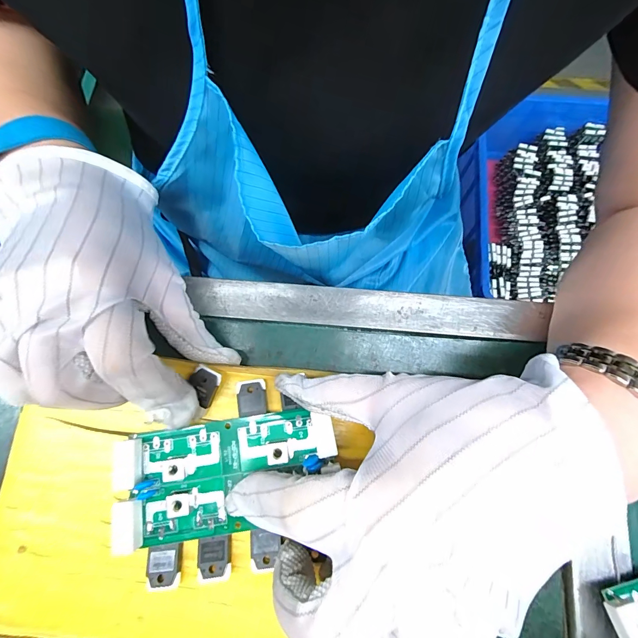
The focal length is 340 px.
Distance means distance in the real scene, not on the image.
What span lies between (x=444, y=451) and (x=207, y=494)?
120 millimetres

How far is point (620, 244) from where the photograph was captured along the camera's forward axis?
186 millimetres

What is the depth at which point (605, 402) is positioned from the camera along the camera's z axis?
0.125 meters

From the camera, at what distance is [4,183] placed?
0.576ft

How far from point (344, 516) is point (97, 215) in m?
0.170

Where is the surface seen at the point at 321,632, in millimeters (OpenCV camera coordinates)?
(1, 104, 114)

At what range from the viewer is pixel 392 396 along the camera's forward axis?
0.146m

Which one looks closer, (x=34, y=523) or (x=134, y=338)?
(x=134, y=338)

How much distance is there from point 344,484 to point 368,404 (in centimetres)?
3.6

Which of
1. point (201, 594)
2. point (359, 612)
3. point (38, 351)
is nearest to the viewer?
point (359, 612)

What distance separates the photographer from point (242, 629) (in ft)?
0.534

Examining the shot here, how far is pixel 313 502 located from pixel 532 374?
10.5 centimetres

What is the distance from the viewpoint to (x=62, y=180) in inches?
6.93

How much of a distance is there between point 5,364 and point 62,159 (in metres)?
0.110

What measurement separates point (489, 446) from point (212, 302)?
0.166m

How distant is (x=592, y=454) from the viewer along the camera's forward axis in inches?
4.55

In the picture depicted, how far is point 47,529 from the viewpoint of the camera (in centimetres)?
17.6

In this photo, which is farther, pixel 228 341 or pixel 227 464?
pixel 228 341

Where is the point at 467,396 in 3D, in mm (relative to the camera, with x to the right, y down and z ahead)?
(58, 30, 134)

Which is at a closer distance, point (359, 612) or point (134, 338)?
point (359, 612)

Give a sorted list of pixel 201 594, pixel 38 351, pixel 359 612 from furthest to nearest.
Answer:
pixel 201 594
pixel 38 351
pixel 359 612

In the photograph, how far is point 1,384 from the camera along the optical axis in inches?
5.69

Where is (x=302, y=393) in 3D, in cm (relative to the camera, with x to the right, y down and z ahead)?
(-0.8, 3.6, 16.6)
